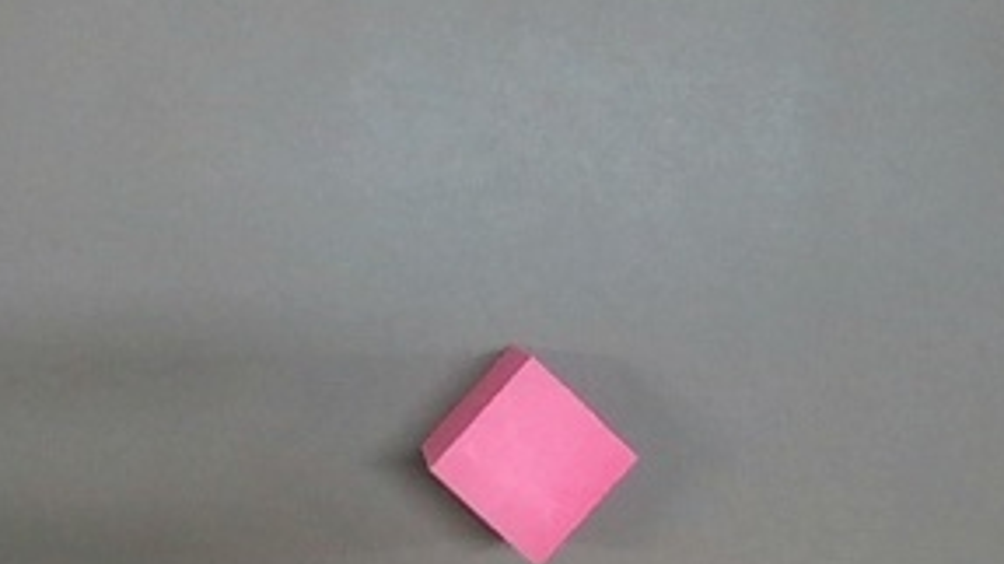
### how wide would u say the pale pink block near column 526, row 457 is
A rough figure will do.
7 cm

### Please report the distance between the lens and the pale pink block near column 526, row 457. A rough figure will do.
53 cm

